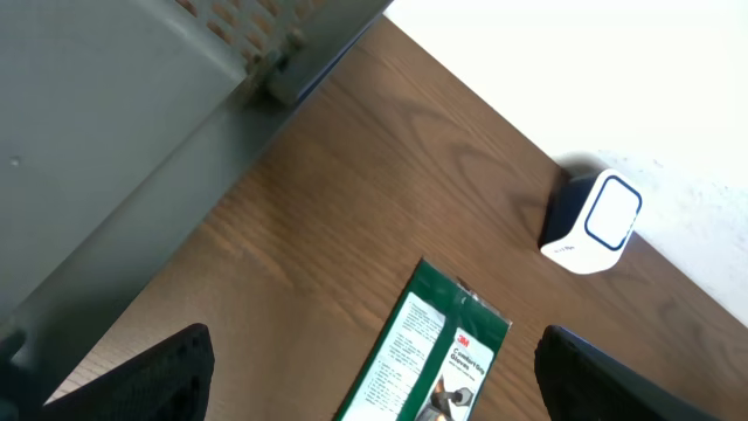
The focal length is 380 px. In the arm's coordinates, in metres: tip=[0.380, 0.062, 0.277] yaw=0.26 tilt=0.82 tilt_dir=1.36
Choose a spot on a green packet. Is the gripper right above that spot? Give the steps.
Green packet: at (429, 361)
Spot straight below the gripper: (236, 319)
Error right in the image: about 0.196 m
Error up in the image: about -0.044 m
Image right, in the arm's axes = (cos(yaw), sin(yaw)) = (cos(0.26), sin(0.26)) = (0.966, 0.257)
Image up, in the arm's axes = (-sin(yaw), cos(yaw)) = (-0.257, 0.966)
Move = error right * image right + error up * image up = 0.196 * (0.966, 0.257) + (-0.044) * (-0.257, 0.966) = (0.201, 0.008) m
New position = tip + move = (0.380, 0.062) + (0.201, 0.008) = (0.581, 0.070) m
Length of the move = sqrt(0.201^2 + 0.008^2) = 0.201 m
Lined up (within 0.02 m)? 0.201 >= 0.02, so no
